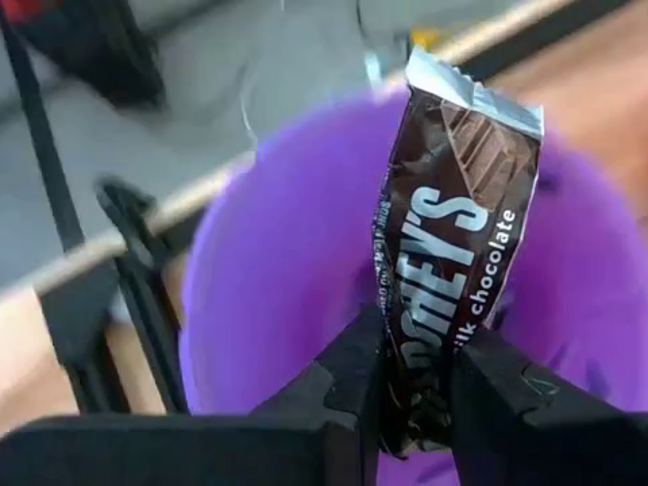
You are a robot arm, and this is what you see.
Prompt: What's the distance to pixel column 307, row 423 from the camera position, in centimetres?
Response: 3.6 centimetres, roughly.

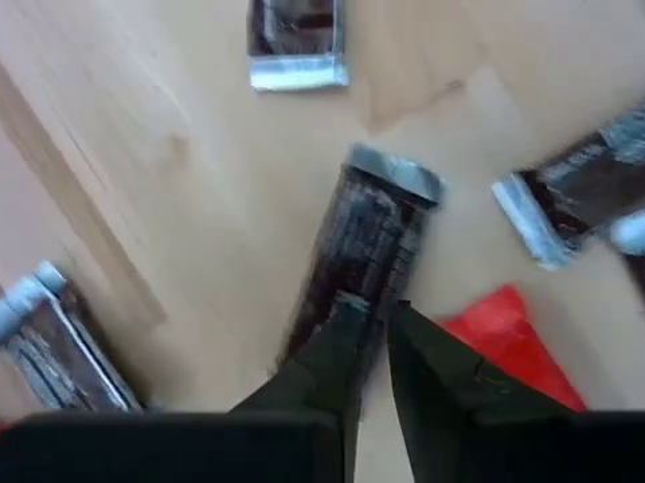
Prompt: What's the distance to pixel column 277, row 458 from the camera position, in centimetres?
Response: 3.6 centimetres, roughly.

